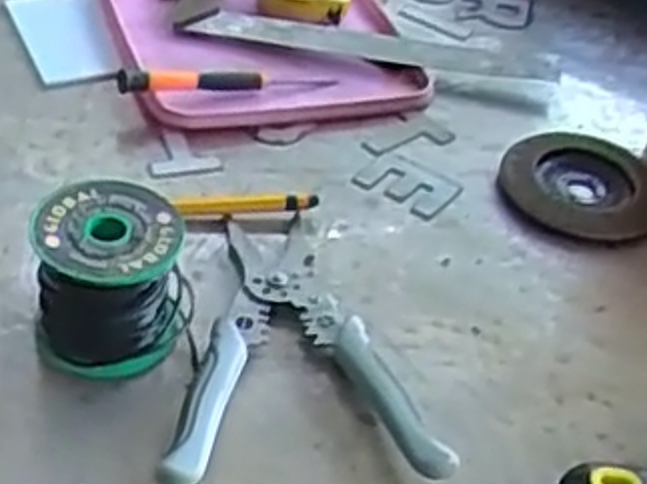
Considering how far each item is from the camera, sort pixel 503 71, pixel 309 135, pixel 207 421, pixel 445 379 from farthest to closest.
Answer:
pixel 503 71, pixel 309 135, pixel 445 379, pixel 207 421

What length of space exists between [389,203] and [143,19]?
0.23m

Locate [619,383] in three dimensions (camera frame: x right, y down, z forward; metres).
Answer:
(0.147, 0.071, 0.597)

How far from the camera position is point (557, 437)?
1.848 ft

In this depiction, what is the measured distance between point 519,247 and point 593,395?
11.2 centimetres

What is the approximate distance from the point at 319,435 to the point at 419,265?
5.30 inches

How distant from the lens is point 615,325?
630mm

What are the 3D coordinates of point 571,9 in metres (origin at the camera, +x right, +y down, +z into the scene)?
(0.181, -0.171, 0.891)

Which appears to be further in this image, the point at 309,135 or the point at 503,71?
the point at 503,71

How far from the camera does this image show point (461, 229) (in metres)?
0.68

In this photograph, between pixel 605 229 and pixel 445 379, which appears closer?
pixel 445 379

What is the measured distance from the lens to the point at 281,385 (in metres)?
0.57

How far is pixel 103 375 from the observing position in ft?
1.81

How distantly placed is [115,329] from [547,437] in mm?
210

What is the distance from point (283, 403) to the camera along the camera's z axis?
1.850ft

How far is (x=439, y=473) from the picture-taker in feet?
1.71

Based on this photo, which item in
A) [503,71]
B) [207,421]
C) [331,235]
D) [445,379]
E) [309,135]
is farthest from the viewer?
[503,71]

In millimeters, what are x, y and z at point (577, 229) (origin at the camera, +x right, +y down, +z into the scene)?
(145, -7, 692)

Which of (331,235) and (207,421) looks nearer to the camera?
(207,421)

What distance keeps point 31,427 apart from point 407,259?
22.9 centimetres

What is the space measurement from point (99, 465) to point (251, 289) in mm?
135

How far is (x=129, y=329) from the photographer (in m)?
0.54

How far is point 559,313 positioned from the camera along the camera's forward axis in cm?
62.9
